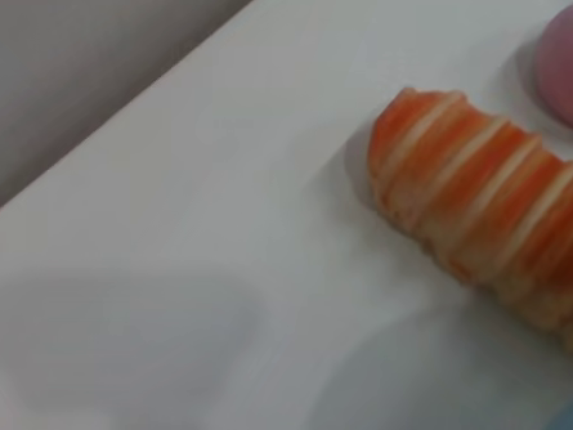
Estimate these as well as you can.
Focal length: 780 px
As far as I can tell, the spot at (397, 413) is 29.1 cm from the camera.
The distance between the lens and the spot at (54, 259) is 31.3 cm.
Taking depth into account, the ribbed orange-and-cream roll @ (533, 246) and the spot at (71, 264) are 17.8 cm apart.
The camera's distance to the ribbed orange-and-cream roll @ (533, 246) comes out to 28.8 cm.
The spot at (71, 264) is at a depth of 31.3 cm.
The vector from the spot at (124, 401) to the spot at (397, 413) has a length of 10.1 cm.
